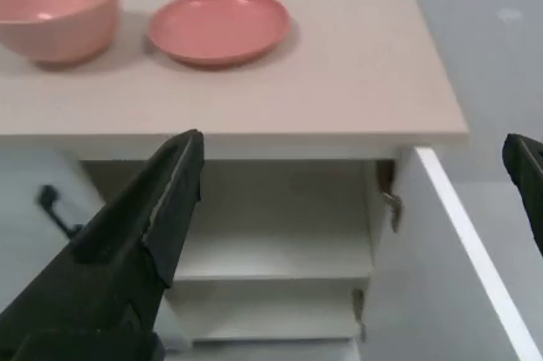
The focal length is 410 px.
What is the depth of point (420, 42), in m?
0.549
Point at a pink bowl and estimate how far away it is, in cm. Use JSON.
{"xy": [45, 6], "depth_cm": 49.7}
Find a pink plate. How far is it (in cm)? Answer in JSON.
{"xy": [217, 27], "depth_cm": 55.1}
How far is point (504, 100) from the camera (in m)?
1.194
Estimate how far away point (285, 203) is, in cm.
80.7
